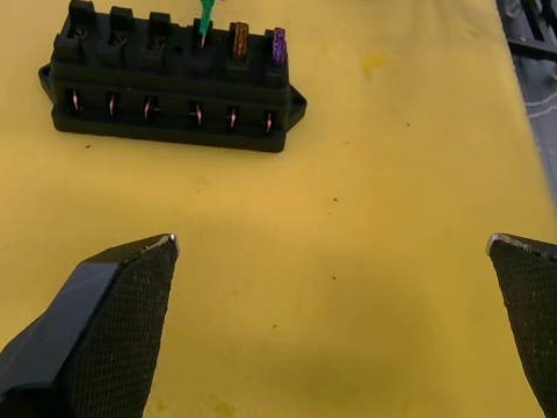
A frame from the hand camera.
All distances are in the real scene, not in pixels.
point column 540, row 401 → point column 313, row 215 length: 4.6 inches
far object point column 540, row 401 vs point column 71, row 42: point column 71, row 42
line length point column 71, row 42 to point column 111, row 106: 1.0 inches
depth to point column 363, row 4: 11.1 inches
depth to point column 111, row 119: 7.2 inches
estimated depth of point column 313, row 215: 7.4 inches
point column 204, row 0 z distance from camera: 6.5 inches
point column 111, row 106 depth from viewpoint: 7.1 inches
